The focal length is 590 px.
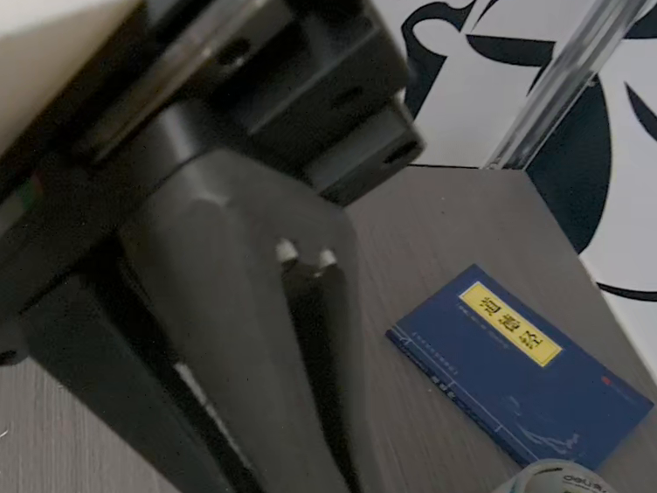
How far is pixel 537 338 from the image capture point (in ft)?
2.040

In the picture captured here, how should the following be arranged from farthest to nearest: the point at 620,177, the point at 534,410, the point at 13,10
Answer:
the point at 620,177 → the point at 534,410 → the point at 13,10

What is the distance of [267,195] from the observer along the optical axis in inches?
4.06

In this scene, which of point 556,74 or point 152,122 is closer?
point 152,122

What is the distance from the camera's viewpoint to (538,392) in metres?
0.580

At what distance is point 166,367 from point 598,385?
57.1cm

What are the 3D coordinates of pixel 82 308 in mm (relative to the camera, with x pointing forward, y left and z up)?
(94, 42, -9)

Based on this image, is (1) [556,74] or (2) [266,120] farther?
(1) [556,74]

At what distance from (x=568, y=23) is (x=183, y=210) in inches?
30.66

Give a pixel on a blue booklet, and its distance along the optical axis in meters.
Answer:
(525, 367), 0.595 meters

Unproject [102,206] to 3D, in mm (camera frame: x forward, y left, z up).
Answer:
(92, 37, 7)

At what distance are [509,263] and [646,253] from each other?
0.127m

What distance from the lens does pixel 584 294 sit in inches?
28.34

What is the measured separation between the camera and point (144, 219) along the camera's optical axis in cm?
9.0

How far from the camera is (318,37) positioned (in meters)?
0.107

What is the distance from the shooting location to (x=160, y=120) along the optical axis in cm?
9.2

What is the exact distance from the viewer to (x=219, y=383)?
0.093 m
